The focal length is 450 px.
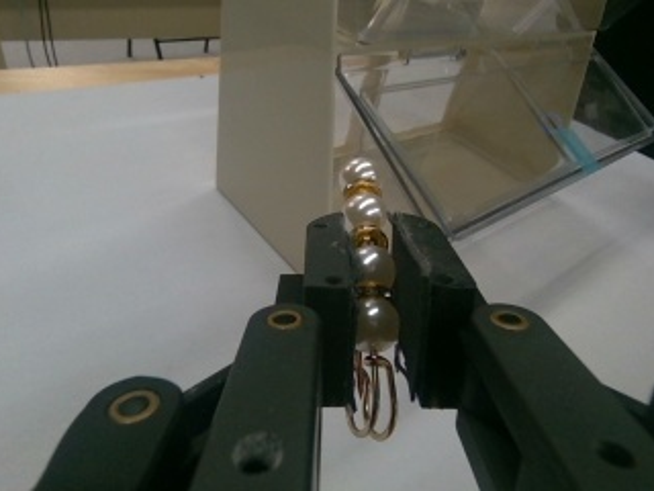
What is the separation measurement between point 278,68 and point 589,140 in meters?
0.192

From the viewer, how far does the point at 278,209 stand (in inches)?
10.04

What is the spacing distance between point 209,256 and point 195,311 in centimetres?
4.3

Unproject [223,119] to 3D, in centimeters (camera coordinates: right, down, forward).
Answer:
(-6.4, -7.8, 27.6)

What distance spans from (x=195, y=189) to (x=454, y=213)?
0.626ft

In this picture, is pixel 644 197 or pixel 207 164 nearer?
pixel 207 164

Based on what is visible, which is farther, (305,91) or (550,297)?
(550,297)

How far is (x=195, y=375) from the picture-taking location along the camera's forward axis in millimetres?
199

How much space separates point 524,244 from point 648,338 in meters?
0.097

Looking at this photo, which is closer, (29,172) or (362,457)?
(362,457)

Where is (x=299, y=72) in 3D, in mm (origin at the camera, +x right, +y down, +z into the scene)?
(-13, -80, 206)

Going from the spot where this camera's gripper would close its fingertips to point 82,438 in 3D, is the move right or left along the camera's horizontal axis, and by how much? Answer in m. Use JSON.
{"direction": "left", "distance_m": 0.038}

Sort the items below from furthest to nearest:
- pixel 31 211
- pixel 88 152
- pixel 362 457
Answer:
1. pixel 88 152
2. pixel 31 211
3. pixel 362 457

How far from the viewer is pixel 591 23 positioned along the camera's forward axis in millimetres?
314

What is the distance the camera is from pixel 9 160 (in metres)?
0.297

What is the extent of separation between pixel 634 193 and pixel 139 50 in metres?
2.188

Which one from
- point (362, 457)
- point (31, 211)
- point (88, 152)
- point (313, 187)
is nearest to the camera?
point (362, 457)

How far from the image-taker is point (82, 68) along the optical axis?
1.494ft

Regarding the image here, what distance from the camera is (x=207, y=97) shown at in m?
0.423

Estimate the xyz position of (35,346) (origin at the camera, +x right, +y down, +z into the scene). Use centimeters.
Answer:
(-13.0, 4.5, 19.5)

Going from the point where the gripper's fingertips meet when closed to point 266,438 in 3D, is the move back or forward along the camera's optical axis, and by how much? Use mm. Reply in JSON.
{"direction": "back", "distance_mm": 63}

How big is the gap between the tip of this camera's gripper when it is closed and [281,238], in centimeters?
15.5

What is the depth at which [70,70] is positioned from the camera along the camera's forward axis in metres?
0.448

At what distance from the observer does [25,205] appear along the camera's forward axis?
10.47 inches

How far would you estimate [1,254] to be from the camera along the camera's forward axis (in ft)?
0.764

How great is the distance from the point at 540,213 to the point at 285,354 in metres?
0.362

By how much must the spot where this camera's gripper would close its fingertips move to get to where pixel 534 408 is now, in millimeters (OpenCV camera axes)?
(17, 13, -58)
